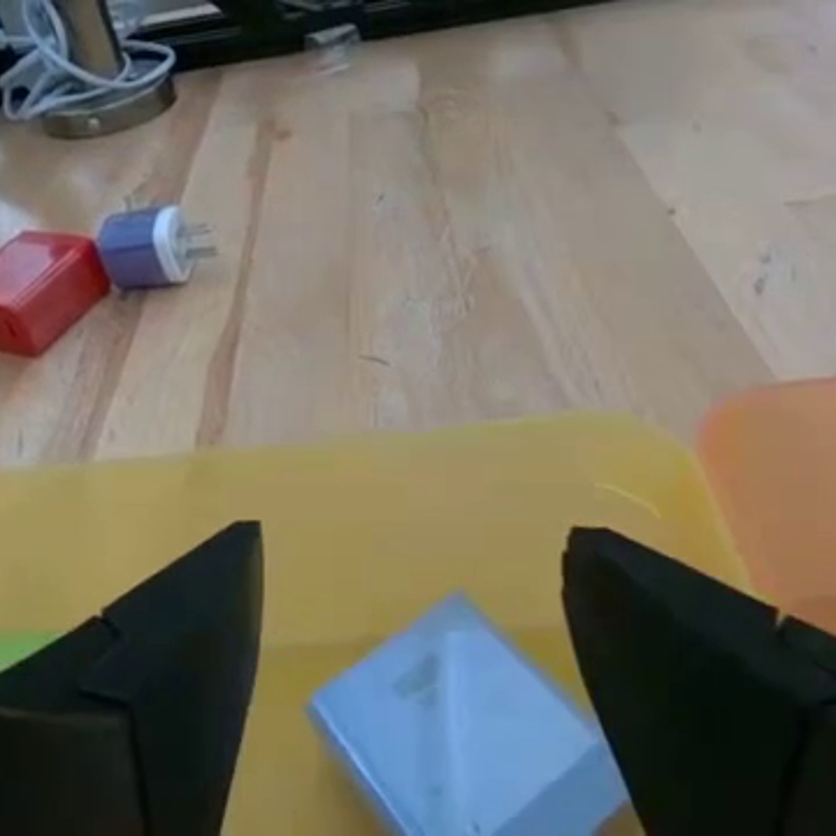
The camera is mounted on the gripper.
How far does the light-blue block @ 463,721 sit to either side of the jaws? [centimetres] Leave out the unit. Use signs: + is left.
-1.5

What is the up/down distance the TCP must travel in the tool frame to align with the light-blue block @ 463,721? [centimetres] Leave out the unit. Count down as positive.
5.7

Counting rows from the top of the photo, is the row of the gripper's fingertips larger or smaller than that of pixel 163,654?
smaller

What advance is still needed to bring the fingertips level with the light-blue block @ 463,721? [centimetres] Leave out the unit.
2.8

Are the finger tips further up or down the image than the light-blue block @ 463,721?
up

